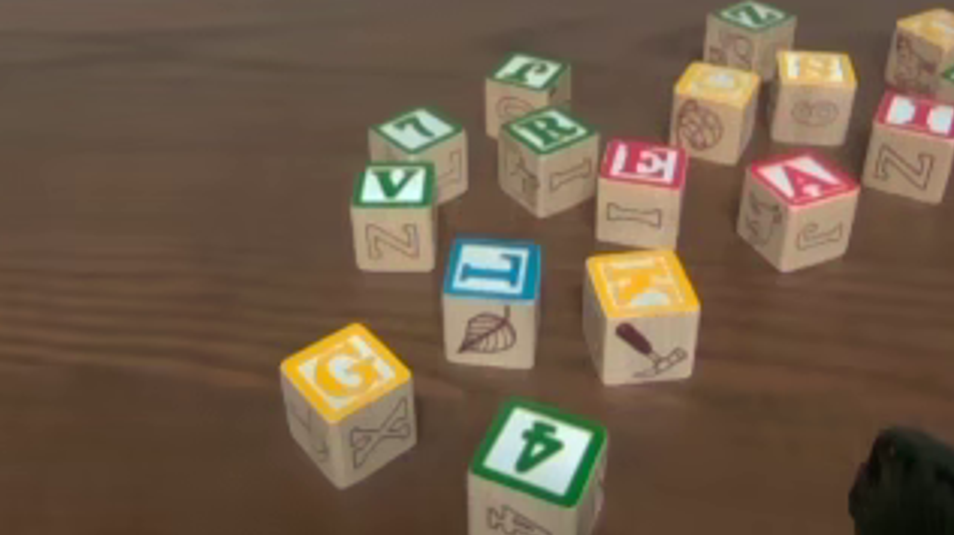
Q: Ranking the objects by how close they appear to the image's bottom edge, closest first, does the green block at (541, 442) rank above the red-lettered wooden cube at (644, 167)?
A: Yes.
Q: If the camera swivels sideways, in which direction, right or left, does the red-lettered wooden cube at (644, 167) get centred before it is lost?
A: Right.
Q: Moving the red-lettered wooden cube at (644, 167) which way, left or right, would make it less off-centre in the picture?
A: Left.
